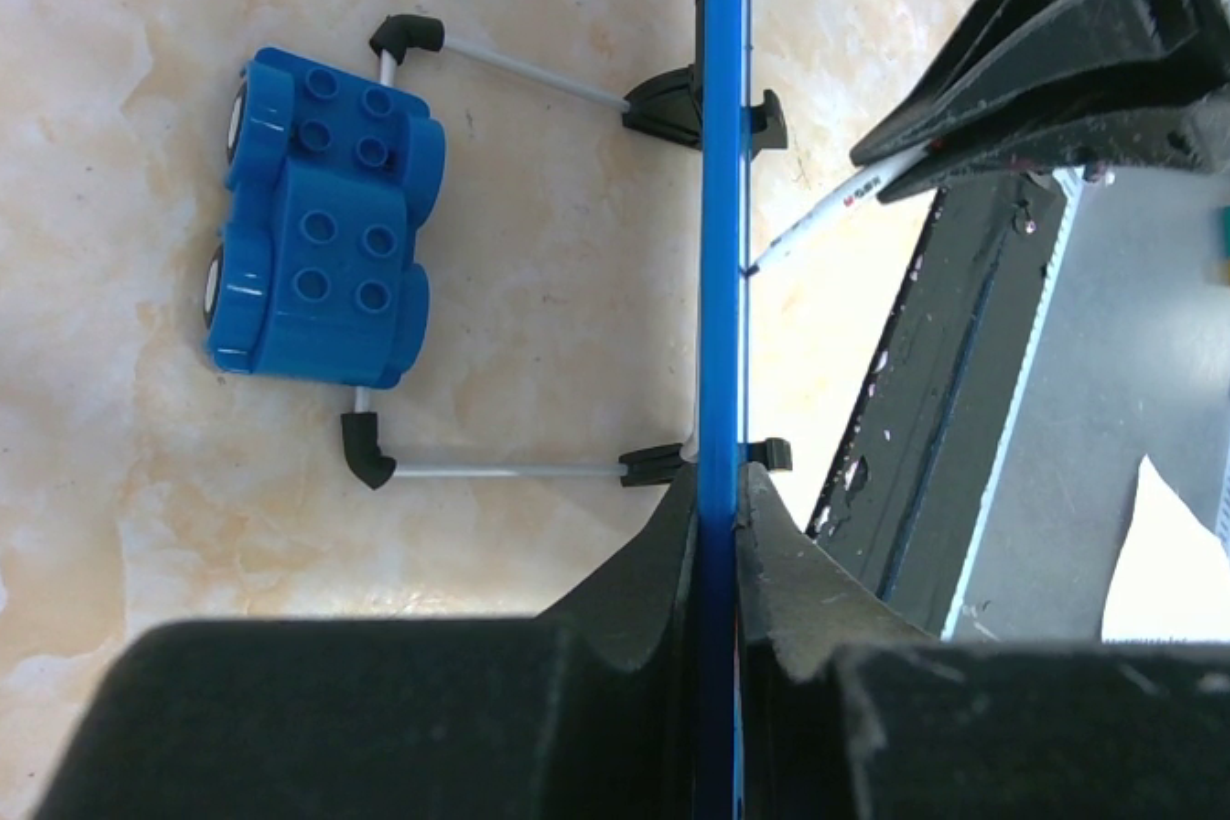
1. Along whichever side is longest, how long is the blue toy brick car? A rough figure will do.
It comes to about 9 cm.
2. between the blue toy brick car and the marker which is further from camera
The farther one is the marker.
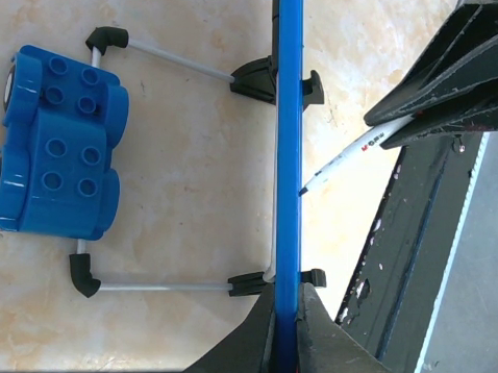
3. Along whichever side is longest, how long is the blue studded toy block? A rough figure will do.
It comes to about 9 cm.
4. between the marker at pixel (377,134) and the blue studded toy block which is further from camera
The farther one is the marker.
